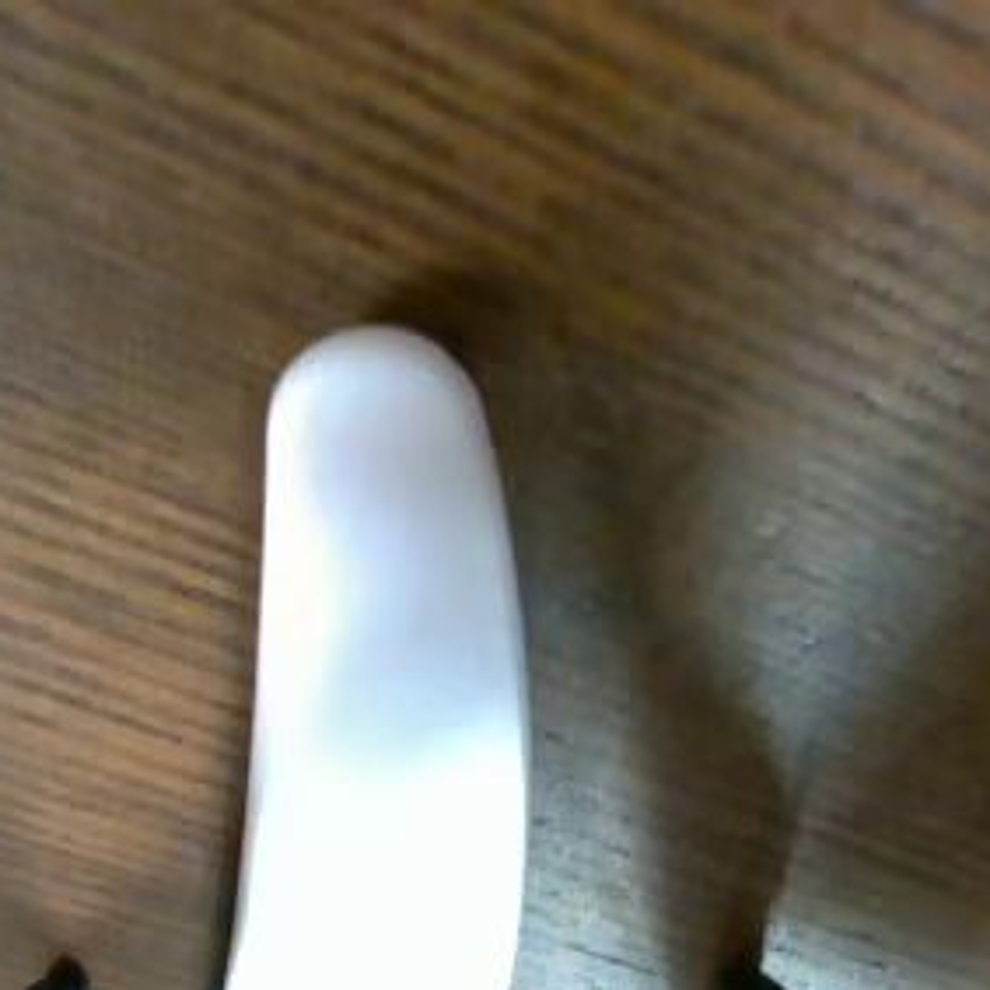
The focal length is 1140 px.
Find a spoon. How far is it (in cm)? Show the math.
Location: (379, 897)
Edge pixels: (251, 789), (525, 821)
Apparent size = sqrt((525 - 251)^2 + (821 - 789)^2) = 276 px
Physical size ≈ 1.9 cm
Depth = focal length * physical size / apparent size = 1140 * 1.9 / 276 = 7.8 cm
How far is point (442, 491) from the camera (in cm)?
6.5
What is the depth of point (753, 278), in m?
0.06
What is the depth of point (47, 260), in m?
0.06
